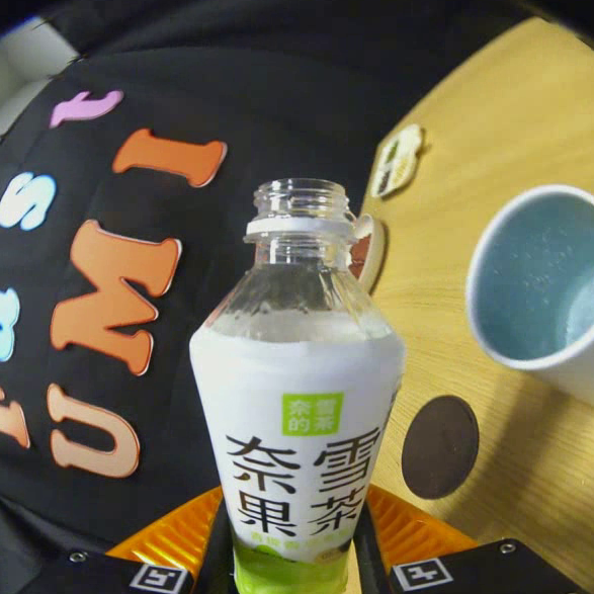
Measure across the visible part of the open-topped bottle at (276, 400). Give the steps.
Actual size ≈ 5.4 cm
Edges: (205, 415), (401, 376)
Size in the image = √((401 − 205)² + (415 − 376)²) = 200 px
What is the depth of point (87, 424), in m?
0.73
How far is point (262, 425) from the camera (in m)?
0.08
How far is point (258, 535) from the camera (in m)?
0.10
